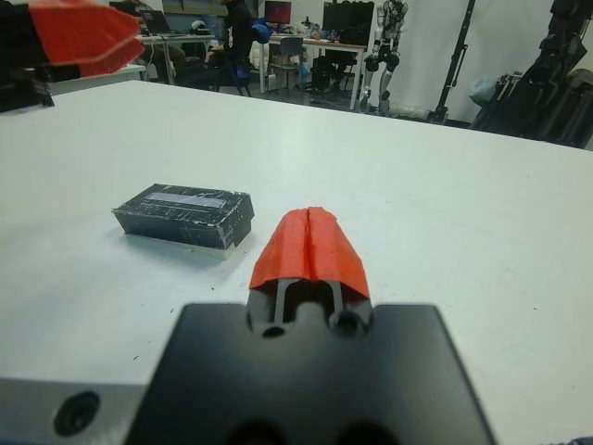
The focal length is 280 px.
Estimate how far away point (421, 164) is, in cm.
43.2
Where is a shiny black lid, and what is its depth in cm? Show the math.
Pixel: (185, 205)
Opposite edges: (117, 208), (250, 223)
Size in the image = √((250 - 117)² + (223 - 208)²) = 134 px
Real size ≈ 12.0 cm
Distance = focal length · real size / size in the image = 280 · 12.0 / 134 = 25.1 cm
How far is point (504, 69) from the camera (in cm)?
272.6
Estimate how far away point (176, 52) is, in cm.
278.7
